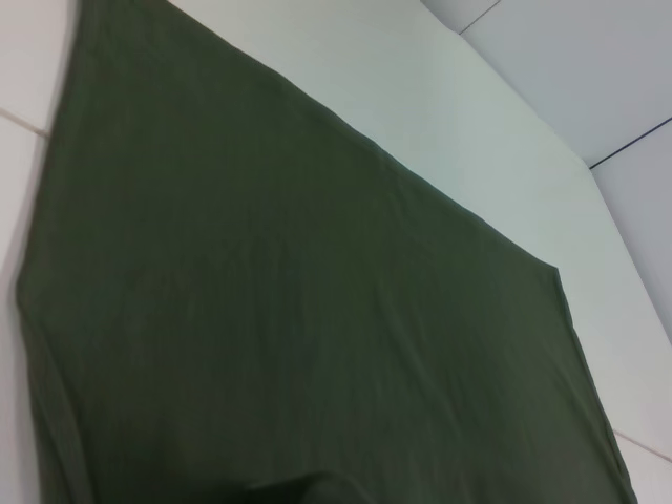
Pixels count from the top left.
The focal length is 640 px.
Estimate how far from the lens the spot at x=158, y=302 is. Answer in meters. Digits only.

0.268

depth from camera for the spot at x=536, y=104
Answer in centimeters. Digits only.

100.5

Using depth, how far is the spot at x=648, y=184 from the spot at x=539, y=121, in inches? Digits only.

8.3

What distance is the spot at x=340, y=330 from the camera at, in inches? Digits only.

13.9

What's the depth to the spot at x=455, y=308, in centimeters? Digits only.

46.8

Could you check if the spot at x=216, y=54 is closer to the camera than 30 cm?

no

